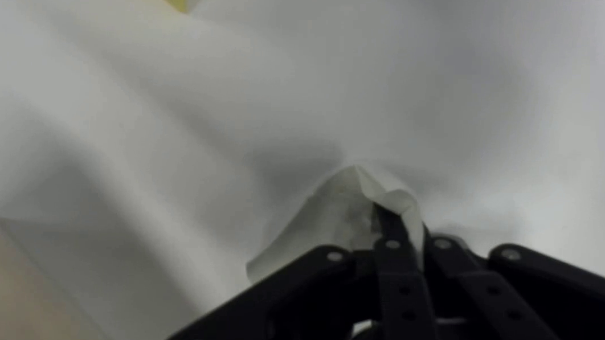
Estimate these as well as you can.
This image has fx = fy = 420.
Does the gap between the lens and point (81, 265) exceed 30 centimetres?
No
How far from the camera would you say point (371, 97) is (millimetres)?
165
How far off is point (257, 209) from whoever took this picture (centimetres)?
16
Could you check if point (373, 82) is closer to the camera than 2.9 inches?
No
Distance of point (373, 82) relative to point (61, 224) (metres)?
0.12
